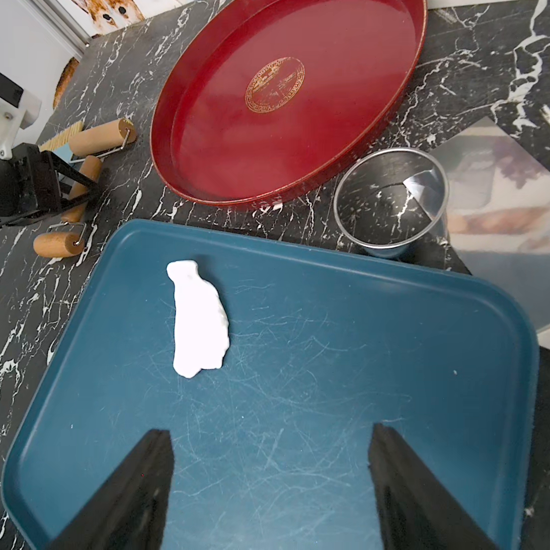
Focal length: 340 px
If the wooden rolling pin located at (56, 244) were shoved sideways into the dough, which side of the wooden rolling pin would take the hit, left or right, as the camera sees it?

right

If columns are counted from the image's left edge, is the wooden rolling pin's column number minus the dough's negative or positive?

negative

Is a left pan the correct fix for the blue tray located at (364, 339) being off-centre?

no

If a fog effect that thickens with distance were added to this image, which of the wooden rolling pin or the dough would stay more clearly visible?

the dough

